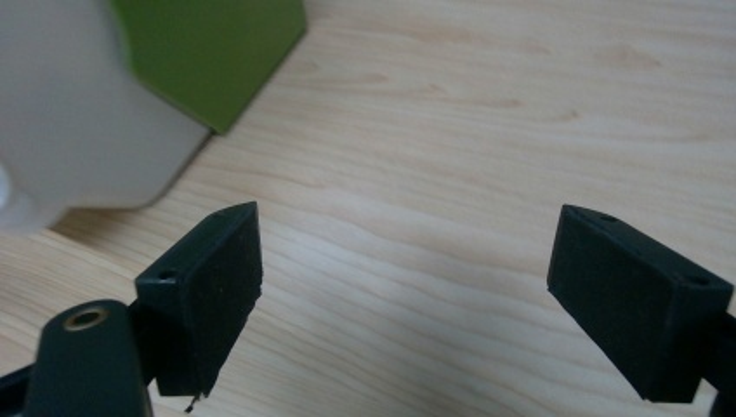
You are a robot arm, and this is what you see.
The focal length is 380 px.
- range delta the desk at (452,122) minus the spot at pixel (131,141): 5 cm
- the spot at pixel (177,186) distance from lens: 21 cm
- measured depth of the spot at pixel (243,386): 15 cm
